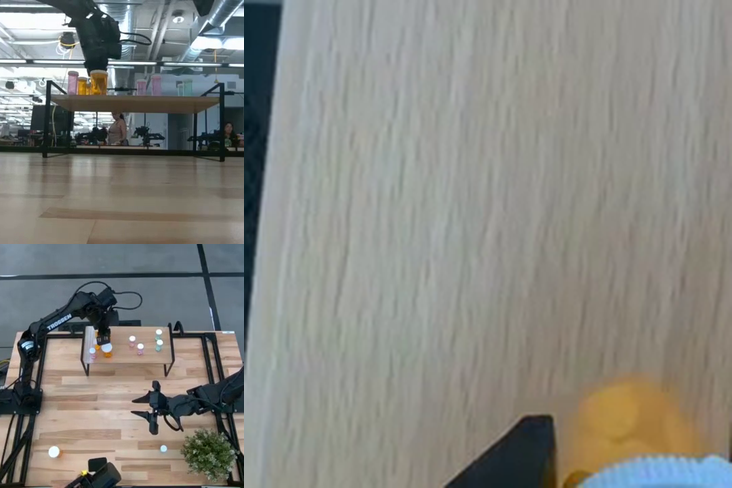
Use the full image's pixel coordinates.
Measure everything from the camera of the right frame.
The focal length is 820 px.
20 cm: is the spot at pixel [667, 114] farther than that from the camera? no
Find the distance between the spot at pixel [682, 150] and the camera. around 14.5 cm
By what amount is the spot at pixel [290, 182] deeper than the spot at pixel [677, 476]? around 8.3 cm
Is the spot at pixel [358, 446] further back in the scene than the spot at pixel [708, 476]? yes
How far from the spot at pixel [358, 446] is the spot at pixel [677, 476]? around 9.1 cm
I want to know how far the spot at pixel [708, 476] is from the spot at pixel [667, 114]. around 8.6 cm
